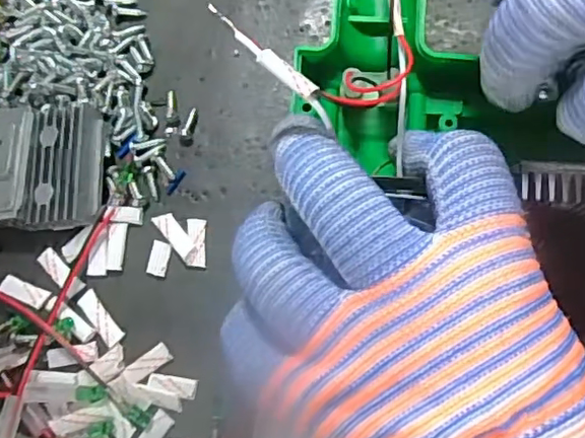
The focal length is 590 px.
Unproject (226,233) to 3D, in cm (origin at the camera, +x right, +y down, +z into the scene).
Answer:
(-2.5, 0.6, 23.0)

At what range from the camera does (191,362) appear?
223mm

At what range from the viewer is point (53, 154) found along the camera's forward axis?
0.23 metres

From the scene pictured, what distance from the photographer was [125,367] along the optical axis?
22.3 centimetres

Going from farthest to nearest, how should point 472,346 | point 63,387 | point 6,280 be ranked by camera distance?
point 6,280, point 63,387, point 472,346

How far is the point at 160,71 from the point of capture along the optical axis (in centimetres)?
25.1

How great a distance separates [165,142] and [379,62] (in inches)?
3.59

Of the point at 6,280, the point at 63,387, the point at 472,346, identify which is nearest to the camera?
the point at 472,346

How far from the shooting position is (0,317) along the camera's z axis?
0.24m

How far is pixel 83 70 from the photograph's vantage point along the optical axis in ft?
0.82

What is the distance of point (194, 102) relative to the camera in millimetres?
246

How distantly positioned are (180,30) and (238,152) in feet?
0.20

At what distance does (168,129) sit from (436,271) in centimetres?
13.7

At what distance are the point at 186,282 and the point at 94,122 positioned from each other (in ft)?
0.24

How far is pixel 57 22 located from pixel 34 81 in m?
0.03

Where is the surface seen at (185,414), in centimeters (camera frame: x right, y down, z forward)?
(-3.8, 7.0, 21.8)

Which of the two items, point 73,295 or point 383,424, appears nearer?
point 383,424

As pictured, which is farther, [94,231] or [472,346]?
[94,231]

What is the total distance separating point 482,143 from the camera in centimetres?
16.5

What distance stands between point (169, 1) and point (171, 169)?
7.8cm

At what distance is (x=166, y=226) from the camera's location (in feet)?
0.76

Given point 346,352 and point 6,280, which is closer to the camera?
point 346,352

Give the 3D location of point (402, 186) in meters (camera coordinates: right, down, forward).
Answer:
(0.034, -0.010, 0.176)
